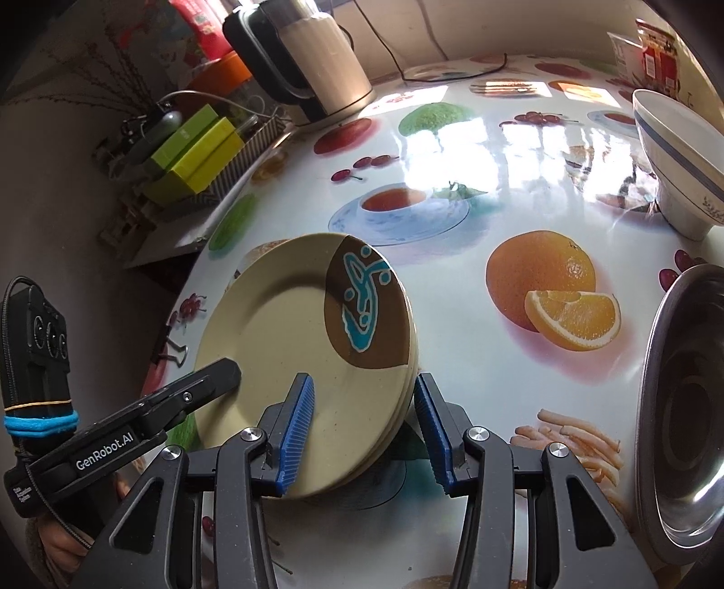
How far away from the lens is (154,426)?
0.086m

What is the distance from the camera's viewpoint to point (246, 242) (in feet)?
0.887

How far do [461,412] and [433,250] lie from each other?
0.103 meters

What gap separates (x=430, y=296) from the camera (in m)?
0.150

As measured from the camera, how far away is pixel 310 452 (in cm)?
10.5

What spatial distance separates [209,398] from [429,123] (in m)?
0.313

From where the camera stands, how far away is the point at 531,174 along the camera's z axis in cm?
15.7

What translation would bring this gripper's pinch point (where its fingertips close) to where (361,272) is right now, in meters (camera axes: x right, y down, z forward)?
(-0.001, -0.054, 0.004)

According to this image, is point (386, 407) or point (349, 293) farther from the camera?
point (349, 293)

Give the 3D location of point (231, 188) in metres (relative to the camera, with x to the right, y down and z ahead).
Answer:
(-0.218, -0.200, 0.402)

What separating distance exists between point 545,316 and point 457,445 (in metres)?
0.084

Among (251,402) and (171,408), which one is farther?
(251,402)

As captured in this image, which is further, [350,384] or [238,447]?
[350,384]

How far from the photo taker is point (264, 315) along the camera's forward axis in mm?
166

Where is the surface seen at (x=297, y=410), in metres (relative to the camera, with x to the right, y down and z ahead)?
(-0.024, 0.037, 0.096)

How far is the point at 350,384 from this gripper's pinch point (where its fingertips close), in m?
0.016

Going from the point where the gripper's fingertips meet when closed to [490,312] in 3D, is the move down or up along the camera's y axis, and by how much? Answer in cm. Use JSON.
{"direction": "up", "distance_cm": 3.4}

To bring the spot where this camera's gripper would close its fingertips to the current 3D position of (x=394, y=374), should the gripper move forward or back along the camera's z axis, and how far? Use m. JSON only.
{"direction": "back", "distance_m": 0.026}

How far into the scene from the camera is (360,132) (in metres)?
0.290

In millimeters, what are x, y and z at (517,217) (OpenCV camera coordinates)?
(97, -56, 147)

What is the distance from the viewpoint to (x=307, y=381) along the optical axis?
0.380ft

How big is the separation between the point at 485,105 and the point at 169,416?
1.233 feet

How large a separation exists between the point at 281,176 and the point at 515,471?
0.361m

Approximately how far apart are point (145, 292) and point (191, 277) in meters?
0.792

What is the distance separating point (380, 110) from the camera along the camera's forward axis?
0.307 metres

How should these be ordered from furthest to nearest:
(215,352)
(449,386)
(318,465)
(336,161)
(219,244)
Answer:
(219,244) → (336,161) → (215,352) → (449,386) → (318,465)

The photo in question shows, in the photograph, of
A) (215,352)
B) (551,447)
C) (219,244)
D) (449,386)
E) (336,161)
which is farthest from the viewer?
(219,244)
